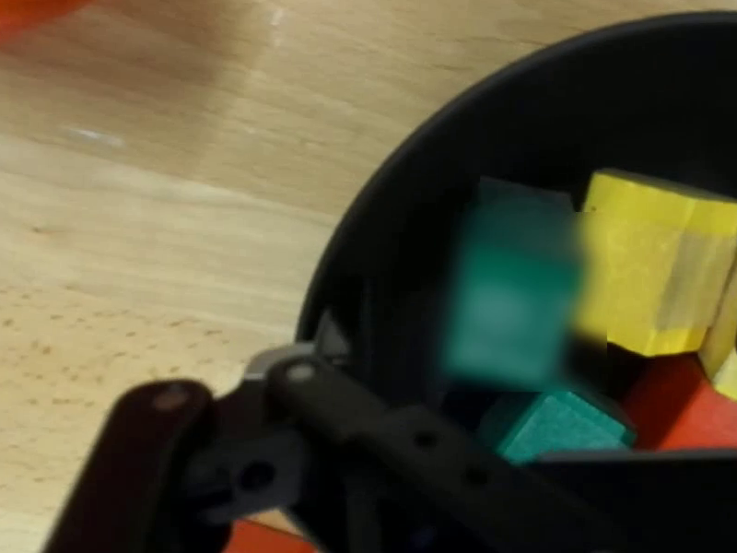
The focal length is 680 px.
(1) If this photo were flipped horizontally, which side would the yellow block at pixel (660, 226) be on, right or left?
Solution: left
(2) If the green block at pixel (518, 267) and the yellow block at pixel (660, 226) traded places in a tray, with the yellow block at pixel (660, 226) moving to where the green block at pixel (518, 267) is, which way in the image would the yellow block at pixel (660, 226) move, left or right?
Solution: left
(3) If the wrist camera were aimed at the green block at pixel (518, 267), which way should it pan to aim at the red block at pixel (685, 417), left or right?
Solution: right
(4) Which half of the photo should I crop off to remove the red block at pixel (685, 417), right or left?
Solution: right
